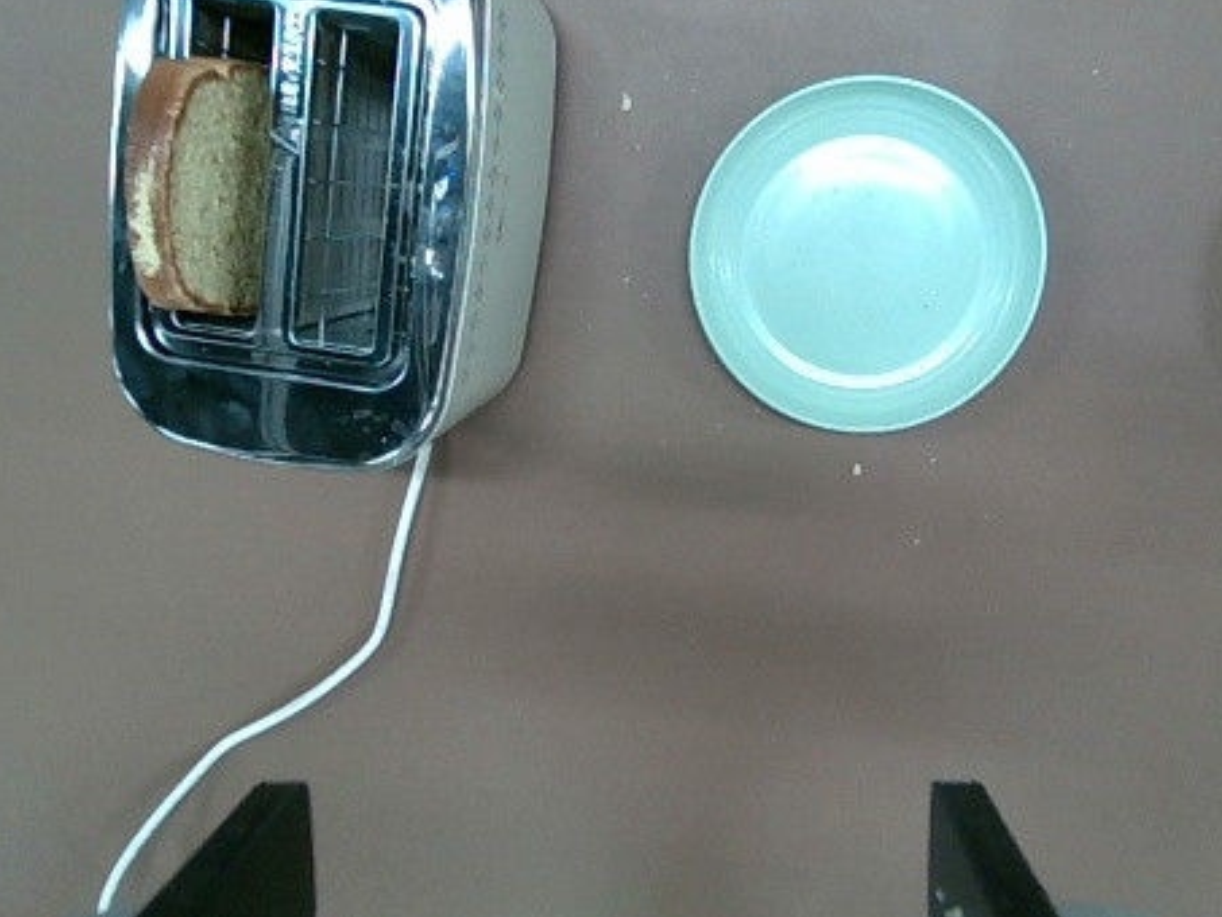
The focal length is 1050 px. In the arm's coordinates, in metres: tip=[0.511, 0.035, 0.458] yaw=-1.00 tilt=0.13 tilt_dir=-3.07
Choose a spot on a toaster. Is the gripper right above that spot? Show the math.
Toaster: at (403, 47)
Where the gripper would land: (723, 356)
Gap right in the image ≈ -0.123 m
Gap up in the image ≈ 0.153 m
Image right, in the arm's axes = (cos(yaw), sin(yaw)) = (cos(-1.00), sin(-1.00)) = (0.540, -0.841)
Image up, in the arm's axes = (-sin(yaw), cos(yaw)) = (0.841, 0.540)
Move = gap right * image right + gap up * image up = -0.123 * (0.540, -0.841) + 0.153 * (0.841, 0.540) = (0.062, 0.186) m
Target = tip + move = (0.511, 0.035) + (0.062, 0.186) = (0.573, 0.221) m
Distance to move = sqrt(0.062^2 + 0.186^2) = 0.196 m
Lined up (within 0.02 m)? 0.196 >= 0.02, so no
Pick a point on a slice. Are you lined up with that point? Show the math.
Slice: at (200, 120)
Where the gripper would land: (723, 356)
Gap right in the image ≈ -0.198 m
Gap up in the image ≈ 0.125 m
Image right, in the arm's axes = (cos(yaw), sin(yaw)) = (cos(-1.00), sin(-1.00)) = (0.540, -0.841)
Image up, in the arm's axes = (-sin(yaw), cos(yaw)) = (0.841, 0.540)
Move = gap right * image right + gap up * image up = -0.198 * (0.540, -0.841) + 0.125 * (0.841, 0.540) = (-0.002, 0.234) m
Target = tip + move = (0.511, 0.035) + (-0.002, 0.234) = (0.509, 0.269) m
Distance to move = sqrt((-0.002)^2 + 0.234^2) = 0.234 m
Lined up (within 0.02 m)? 0.234 >= 0.02, so no
